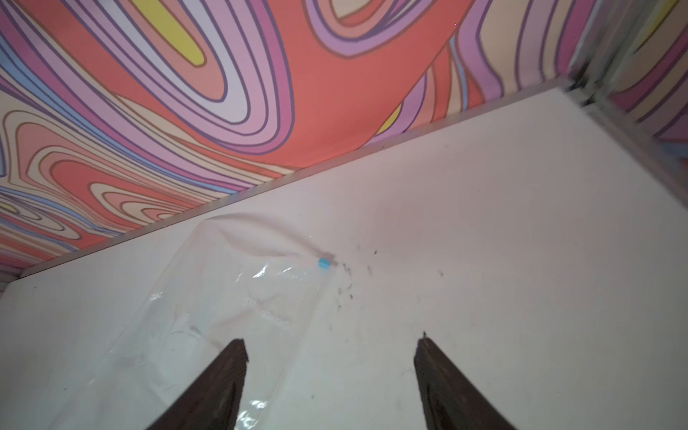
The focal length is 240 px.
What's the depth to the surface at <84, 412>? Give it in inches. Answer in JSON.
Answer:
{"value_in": 12.6}
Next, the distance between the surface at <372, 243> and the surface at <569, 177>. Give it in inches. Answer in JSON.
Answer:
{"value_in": 8.3}
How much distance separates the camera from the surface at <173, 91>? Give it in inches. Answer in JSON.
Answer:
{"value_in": 12.1}
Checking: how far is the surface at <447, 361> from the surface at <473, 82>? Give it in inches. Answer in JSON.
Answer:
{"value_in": 14.3}
